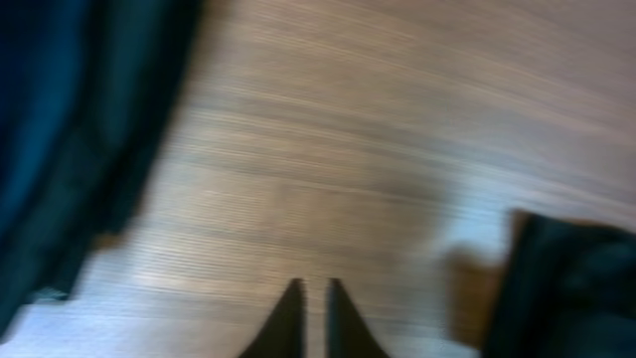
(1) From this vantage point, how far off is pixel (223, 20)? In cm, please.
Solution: Roughly 23.3cm.
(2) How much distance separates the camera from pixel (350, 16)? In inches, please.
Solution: Roughly 9.9in.
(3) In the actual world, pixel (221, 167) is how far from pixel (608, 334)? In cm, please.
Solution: Roughly 35.5cm.
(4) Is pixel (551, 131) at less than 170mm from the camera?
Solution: No.
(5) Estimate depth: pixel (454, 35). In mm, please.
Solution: Roughly 270mm.
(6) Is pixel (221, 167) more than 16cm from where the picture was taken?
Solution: Yes.
